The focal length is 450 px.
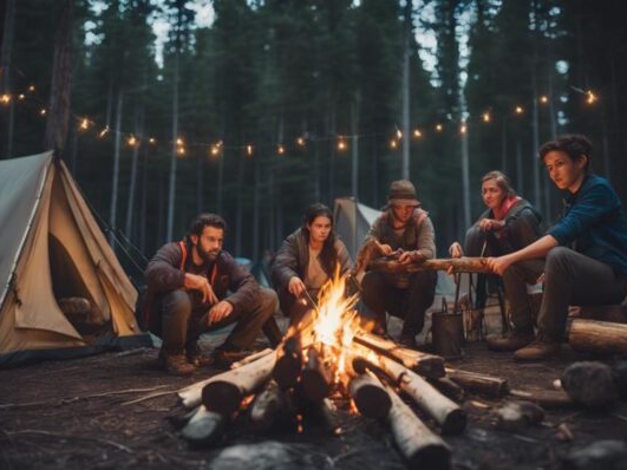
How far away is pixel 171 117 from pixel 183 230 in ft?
28.0

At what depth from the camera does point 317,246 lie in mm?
4771

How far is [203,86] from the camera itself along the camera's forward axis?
97.4 ft

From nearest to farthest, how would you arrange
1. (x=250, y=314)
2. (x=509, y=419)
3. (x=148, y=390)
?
(x=509, y=419) → (x=148, y=390) → (x=250, y=314)

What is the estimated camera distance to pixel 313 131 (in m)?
29.7

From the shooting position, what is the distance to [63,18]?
25.4 ft

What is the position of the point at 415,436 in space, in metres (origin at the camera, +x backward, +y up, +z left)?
(-1.88, -0.84, -0.42)

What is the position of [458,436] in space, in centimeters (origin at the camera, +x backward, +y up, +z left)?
(-215, -96, -69)

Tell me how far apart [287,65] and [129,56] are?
367 inches

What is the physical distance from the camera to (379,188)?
30348mm

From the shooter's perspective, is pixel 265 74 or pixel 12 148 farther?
pixel 265 74

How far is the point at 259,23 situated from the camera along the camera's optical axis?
3116 cm

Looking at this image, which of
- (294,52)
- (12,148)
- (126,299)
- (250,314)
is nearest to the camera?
(250,314)

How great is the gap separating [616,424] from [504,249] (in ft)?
8.08

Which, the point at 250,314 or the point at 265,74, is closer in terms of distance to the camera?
the point at 250,314

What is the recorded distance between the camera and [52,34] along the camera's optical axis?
2449 centimetres

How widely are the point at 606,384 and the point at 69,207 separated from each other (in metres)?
5.70

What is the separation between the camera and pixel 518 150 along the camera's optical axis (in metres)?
28.4

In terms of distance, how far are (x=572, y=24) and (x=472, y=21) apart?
6.31 metres

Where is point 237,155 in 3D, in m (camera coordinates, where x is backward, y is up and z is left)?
(-31.41, 5.63, 5.36)

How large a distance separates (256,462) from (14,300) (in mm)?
3835

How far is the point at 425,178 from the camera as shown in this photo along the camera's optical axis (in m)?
31.9

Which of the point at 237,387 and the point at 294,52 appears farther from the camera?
the point at 294,52
